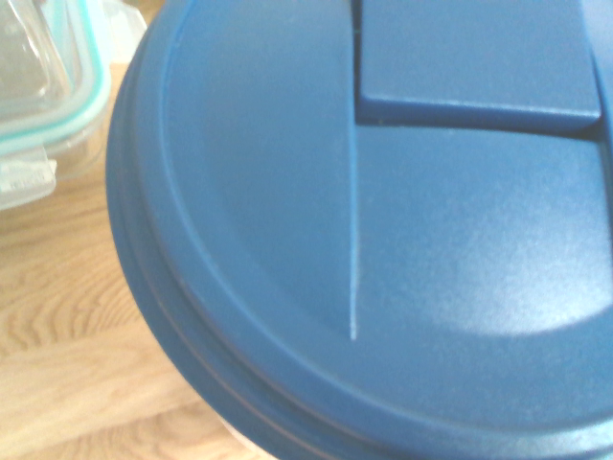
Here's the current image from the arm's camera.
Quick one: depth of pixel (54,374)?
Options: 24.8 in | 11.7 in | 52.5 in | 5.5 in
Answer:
11.7 in
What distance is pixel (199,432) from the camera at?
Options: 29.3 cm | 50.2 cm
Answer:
29.3 cm
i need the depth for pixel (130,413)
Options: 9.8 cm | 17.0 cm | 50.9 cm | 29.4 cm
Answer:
29.4 cm
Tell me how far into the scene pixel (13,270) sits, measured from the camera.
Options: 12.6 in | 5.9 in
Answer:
12.6 in
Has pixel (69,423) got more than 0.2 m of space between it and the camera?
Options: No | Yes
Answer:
Yes
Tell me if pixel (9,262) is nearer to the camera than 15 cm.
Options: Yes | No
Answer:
No
